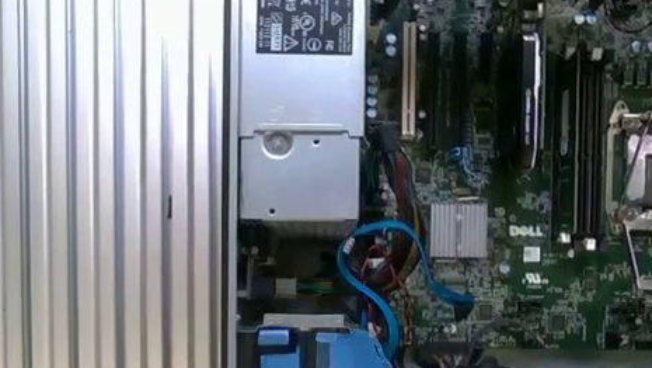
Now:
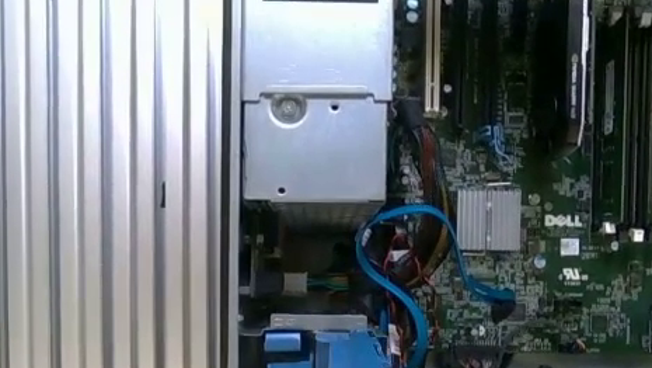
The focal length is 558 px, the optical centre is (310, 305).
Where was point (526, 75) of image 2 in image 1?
[492, 101]
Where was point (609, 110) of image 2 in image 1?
[564, 133]
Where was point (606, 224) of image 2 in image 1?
[562, 234]
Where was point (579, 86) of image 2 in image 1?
[532, 116]
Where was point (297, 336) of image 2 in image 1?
[286, 332]
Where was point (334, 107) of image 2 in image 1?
[316, 141]
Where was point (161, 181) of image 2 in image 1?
[168, 195]
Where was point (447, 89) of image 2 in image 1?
[422, 115]
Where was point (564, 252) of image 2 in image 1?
[526, 258]
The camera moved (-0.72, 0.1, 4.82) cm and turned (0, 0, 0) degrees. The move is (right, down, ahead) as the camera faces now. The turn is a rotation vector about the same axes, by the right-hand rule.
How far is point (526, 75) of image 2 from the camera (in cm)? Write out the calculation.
Same point in image 1: (492, 101)
Lens distortion: small
Without the rotation = (492, 101) rotated by (0, 0, 0) degrees = (492, 101)
Disparity in x = 492 - 526 = -34 px
Pixels from centre = 492 - 310 = 182 px
Depth = (focal length * move right - pixels from centre * move ahead) / disparity = (558 * (-0.72) - 182 * 4.82) / (-34) = (-401.76 - 877.24) / (-34) = -1279 / (-34) = 37.6 cm
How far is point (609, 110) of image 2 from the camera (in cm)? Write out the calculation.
Same point in image 1: (564, 133)
Lens distortion: small
Without the rotation = (564, 133) rotated by (0, 0, 0) degrees = (564, 133)
Disparity in x = 564 - 609 = -45 px
Pixels from centre = 564 - 310 = 254 px
Depth = (focal length * move right - pixels from centre * move ahead) / disparity = (558 * (-0.72) - 254 * 4.82) / (-45) = (-401.76 - 1224.28) / (-45) = -1626.04 / (-45) = 36.1 cm
